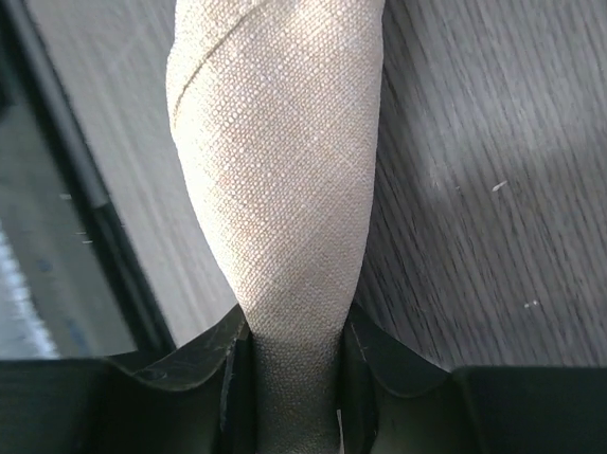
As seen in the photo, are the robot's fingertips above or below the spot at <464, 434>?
Above

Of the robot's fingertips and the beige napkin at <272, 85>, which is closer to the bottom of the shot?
The robot's fingertips

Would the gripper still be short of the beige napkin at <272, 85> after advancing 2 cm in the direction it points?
No

